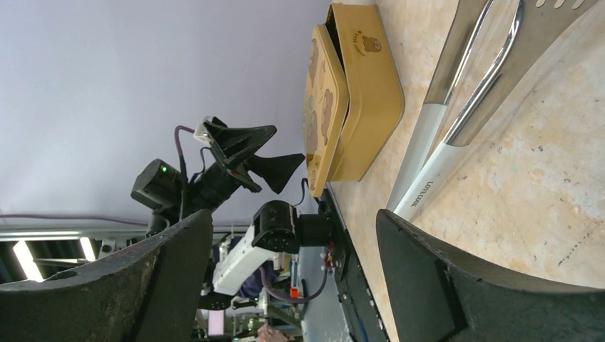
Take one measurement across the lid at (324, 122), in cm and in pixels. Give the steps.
Actual size ≈ 20.3 cm
Endpoints: (318, 196), (331, 41)
Size in pixels = sqrt((331 - 318)^2 + (196 - 41)^2) = 156 px
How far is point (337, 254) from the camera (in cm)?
55.1
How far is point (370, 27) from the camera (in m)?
0.365
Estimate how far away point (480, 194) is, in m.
0.212
